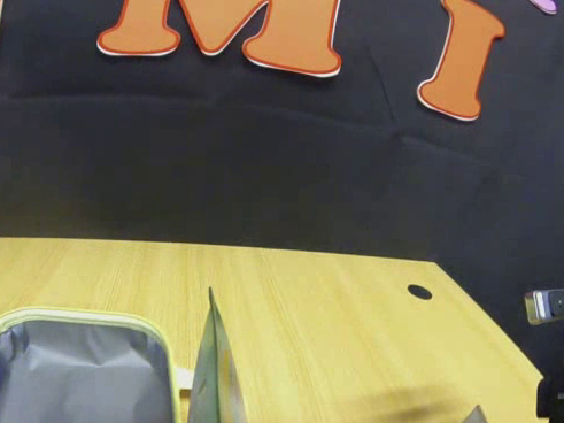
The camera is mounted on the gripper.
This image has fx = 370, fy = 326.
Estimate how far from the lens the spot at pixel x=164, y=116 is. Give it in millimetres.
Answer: roughly 572 millimetres
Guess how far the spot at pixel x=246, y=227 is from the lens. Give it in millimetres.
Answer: roughly 723 millimetres
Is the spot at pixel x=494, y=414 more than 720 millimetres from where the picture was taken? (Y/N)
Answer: N
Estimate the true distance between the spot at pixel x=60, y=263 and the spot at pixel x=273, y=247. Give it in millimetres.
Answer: roughly 431 millimetres
